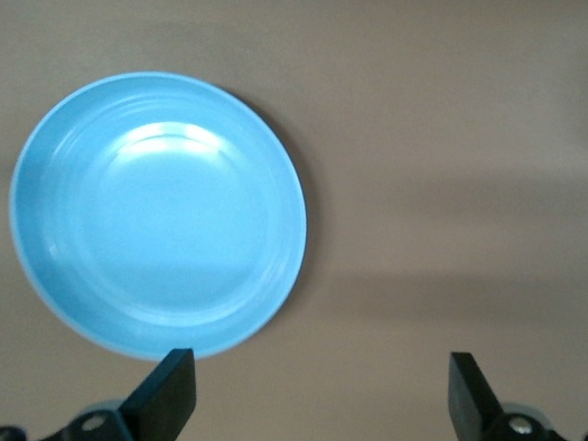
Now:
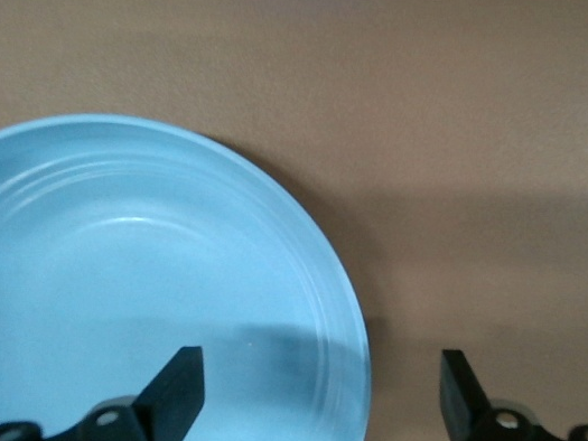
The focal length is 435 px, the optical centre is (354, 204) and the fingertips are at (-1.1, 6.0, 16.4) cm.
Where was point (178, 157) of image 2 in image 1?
[199, 99]
